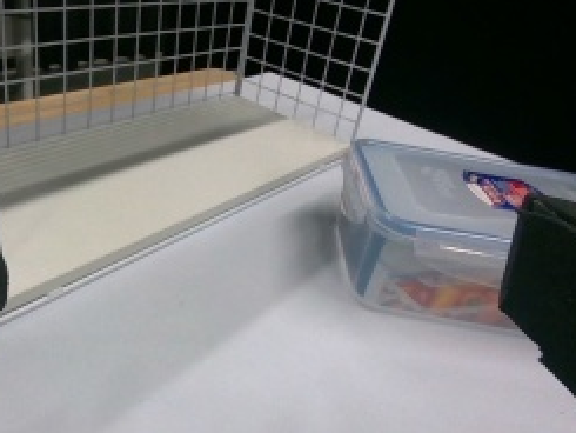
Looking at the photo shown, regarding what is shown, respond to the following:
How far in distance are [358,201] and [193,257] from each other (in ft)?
0.366

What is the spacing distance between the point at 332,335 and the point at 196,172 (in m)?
0.176

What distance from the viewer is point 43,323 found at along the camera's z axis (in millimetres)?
256

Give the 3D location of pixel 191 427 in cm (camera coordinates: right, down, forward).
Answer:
(-4.4, 9.4, 22.9)

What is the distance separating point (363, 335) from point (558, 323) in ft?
0.731

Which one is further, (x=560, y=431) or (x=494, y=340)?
(x=494, y=340)

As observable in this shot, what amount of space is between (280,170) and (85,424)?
0.275m

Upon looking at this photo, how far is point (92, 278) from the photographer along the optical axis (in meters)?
0.294

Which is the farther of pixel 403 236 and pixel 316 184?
pixel 316 184

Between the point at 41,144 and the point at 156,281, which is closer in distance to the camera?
the point at 156,281

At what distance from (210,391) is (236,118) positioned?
0.333m

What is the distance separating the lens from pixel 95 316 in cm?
26.9

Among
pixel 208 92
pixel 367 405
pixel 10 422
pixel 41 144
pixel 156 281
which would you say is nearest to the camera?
pixel 10 422

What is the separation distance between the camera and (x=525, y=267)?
0.326ft

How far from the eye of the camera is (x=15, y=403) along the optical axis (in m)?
0.214

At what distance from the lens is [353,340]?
30.5 centimetres

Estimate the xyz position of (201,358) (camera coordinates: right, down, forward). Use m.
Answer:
(-0.046, 0.074, 0.265)

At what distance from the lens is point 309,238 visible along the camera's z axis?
38.6cm

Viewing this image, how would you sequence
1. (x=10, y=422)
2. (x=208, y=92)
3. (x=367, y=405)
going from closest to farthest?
(x=10, y=422)
(x=367, y=405)
(x=208, y=92)

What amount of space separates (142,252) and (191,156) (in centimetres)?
13.0

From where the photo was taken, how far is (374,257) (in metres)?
0.303

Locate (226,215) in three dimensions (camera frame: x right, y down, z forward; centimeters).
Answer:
(-4.7, -0.1, 38.5)

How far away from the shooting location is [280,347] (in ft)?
0.937
